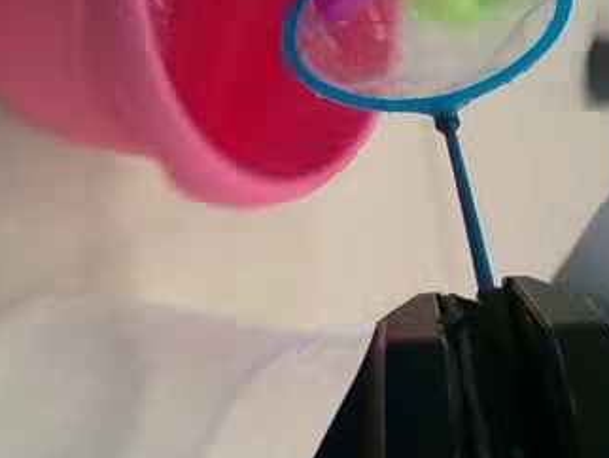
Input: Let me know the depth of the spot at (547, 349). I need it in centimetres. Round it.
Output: 7 cm
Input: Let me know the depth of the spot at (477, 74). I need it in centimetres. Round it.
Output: 19 cm
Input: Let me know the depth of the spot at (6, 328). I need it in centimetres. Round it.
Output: 25 cm
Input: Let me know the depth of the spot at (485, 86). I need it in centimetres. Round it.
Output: 18 cm
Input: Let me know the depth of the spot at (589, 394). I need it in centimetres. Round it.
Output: 6 cm
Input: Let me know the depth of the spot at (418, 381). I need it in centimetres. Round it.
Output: 7 cm
